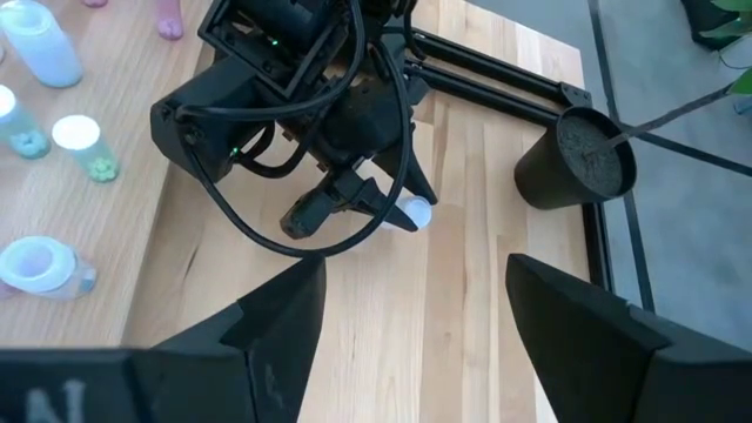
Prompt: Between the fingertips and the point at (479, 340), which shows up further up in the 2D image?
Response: the fingertips

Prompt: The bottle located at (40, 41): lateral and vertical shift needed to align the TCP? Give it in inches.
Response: 10.4 in left, 3.0 in up

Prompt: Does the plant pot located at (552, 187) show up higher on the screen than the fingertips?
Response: yes

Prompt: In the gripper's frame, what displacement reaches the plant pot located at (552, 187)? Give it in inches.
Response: 8.0 in right, 3.1 in down, 13.7 in forward

